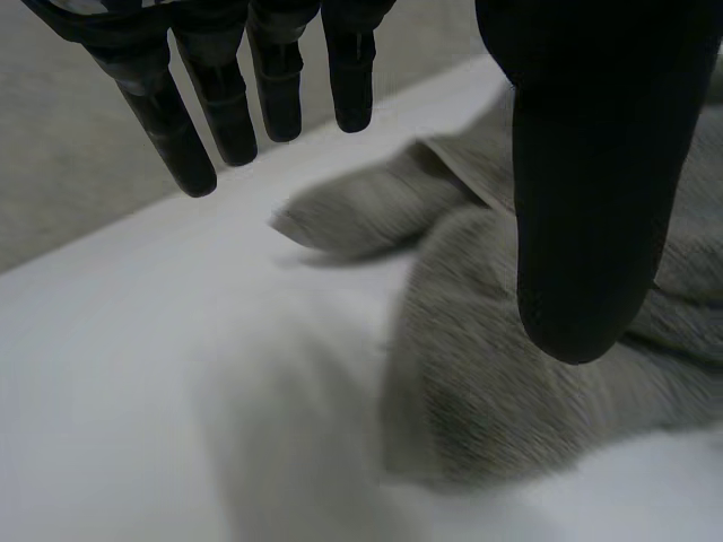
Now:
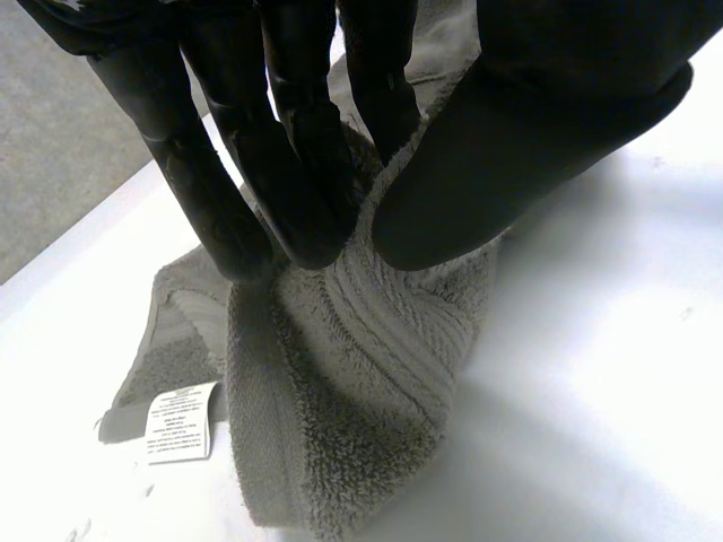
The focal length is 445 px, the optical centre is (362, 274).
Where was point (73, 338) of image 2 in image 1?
[79, 358]
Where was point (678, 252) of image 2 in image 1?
out of view
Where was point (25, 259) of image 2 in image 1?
[65, 239]
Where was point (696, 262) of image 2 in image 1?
out of view
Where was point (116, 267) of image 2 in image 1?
[153, 283]
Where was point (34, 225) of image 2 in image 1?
[86, 207]
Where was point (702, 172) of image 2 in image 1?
out of view
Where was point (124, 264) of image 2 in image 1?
[162, 284]
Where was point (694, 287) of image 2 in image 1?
out of view
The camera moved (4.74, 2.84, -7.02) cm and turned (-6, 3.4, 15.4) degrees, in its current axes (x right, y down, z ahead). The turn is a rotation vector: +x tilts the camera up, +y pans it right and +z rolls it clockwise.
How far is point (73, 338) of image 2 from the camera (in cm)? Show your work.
Match in image 1: (79, 358)
Lens distortion: small
Corrected for the turn = (79, 358) rotated by (6, -3.4, -15.4) degrees = (75, 390)
Shift in y = 390 − 338 = 52 px
Pixels from centre = 390 − 274 = 116 px
Depth = (focal length × move down − pixels from centre × move ahead) / shift = (445 × 2.84 − 116 × (-7.02)) / 52 = (1263.8 − (-814.32)) / 52 = 2078.12 / 52 = 40.0 cm
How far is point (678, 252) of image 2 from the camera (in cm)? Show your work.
Match in image 1: out of view, so can't triangulate
Depth ≈ 18.9 cm
